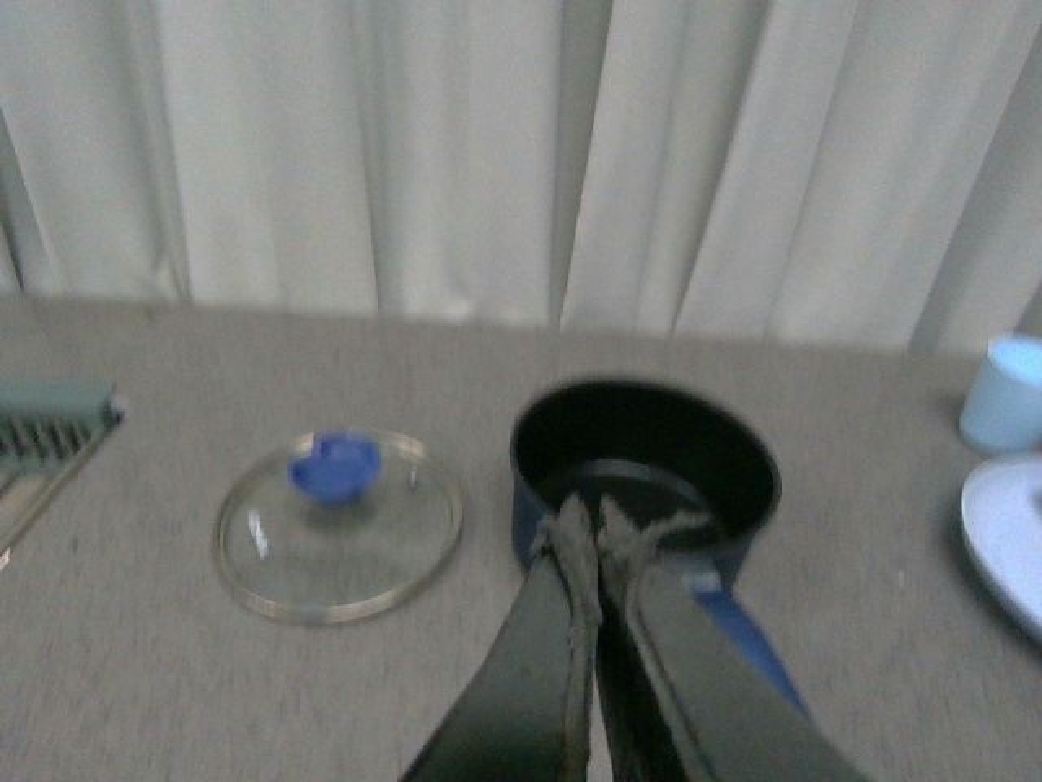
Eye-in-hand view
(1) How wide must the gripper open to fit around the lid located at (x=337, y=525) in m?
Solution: around 0.168 m
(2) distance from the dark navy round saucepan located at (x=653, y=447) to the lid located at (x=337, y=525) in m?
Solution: around 0.239 m
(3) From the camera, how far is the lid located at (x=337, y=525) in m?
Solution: around 0.459 m
